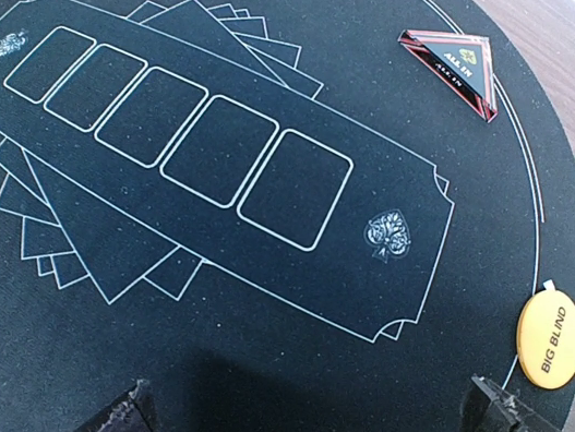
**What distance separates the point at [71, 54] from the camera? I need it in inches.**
I'd estimate 6.1 inches.

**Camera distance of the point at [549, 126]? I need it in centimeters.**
19.1 centimeters, roughly.

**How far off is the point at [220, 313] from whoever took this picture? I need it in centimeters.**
Looks like 12.7 centimeters.

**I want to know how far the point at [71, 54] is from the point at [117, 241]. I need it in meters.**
Just about 0.105 meters.

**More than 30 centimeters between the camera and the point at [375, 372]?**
No.

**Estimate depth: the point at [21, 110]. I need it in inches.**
Around 5.5 inches.

